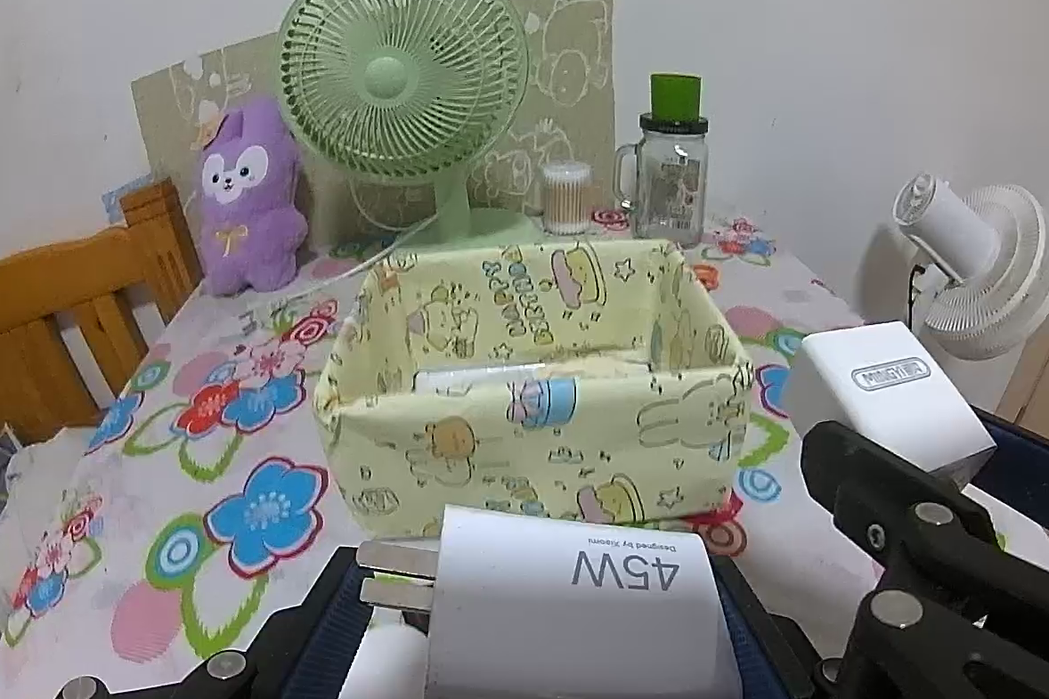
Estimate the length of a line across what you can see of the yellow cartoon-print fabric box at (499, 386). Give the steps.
Real size: about 19.2 cm
Endpoints: (314, 398), (752, 371)
Size in pixels = sqrt((752 - 314)^2 + (398 - 371)^2) = 439 px
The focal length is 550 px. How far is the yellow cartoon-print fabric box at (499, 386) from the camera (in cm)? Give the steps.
Distance = focal length * real size / size in pixels = 550 * 19.2 / 439 = 24.1 cm
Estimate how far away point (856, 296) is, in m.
0.820
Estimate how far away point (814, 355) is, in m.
0.119
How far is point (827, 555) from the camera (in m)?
0.261
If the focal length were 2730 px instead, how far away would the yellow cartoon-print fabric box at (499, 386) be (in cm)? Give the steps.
Distance = focal length * real size / size in pixels = 2730 * 19.2 / 439 = 119.4 cm
